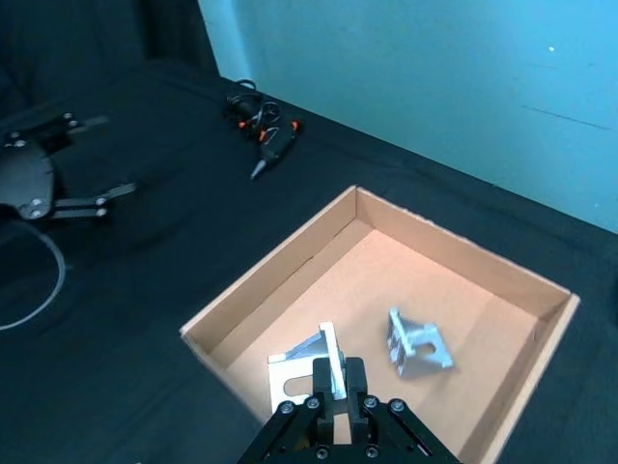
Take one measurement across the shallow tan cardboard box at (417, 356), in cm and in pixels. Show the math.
Real size ≈ 20.3 cm
Edges: (248, 271), (523, 409)
Size in the image = √((523 - 248)² + (409 - 271)²) = 308 px
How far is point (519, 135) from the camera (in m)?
0.63
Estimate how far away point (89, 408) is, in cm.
27.8
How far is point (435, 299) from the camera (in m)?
0.32
